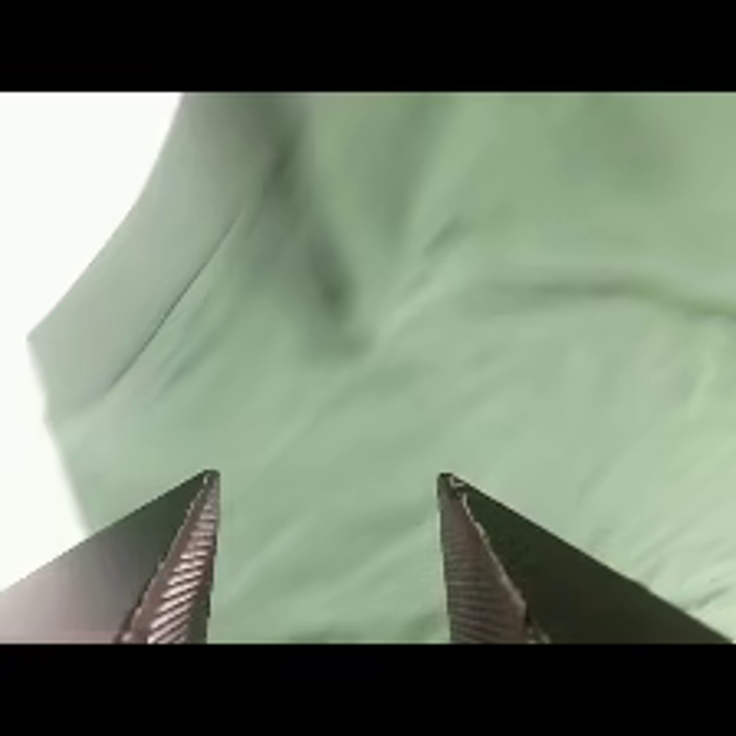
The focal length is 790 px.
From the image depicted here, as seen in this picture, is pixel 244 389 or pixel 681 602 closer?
pixel 244 389

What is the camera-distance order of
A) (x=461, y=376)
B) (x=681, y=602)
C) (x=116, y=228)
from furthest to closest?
1. (x=681, y=602)
2. (x=461, y=376)
3. (x=116, y=228)

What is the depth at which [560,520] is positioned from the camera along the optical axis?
0.34 metres

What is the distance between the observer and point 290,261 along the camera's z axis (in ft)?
0.70

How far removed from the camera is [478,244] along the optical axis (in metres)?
0.23

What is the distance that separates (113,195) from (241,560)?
0.494 ft

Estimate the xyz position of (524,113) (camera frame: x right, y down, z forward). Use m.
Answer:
(0.047, -0.070, 0.207)

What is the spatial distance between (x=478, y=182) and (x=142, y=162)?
90 millimetres

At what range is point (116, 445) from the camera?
23.3 cm

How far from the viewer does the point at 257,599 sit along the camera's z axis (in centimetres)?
30.6

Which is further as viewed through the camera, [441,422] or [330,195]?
[441,422]

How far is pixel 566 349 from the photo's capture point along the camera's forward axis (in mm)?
273

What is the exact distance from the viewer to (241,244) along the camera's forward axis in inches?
8.04

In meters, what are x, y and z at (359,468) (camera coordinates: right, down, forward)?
(0.006, 0.031, 0.277)

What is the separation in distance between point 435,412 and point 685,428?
0.13 m

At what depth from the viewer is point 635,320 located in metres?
0.28

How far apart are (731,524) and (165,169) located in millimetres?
339

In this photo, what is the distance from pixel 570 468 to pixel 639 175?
129 millimetres

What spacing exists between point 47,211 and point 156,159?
28 mm

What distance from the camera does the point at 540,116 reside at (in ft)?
0.69

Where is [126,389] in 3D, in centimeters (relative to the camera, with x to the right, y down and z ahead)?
(-6.1, 0.2, 22.2)

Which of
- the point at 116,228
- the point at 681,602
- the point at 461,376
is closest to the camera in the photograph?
the point at 116,228

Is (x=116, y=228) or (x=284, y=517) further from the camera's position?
(x=284, y=517)
